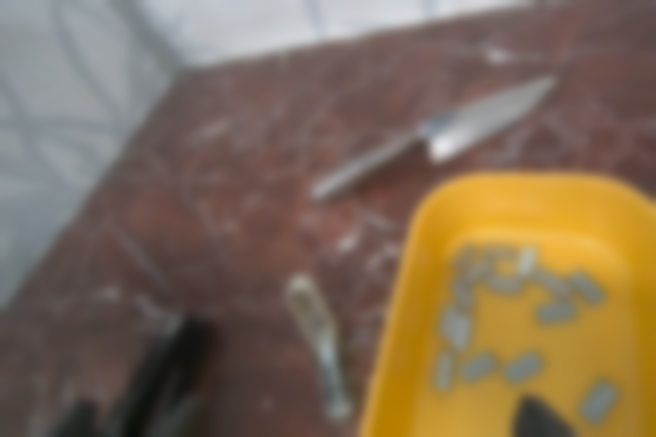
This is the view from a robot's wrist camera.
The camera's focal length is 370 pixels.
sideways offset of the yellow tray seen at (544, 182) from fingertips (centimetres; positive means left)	-14.4
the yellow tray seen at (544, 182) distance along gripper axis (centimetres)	19.2
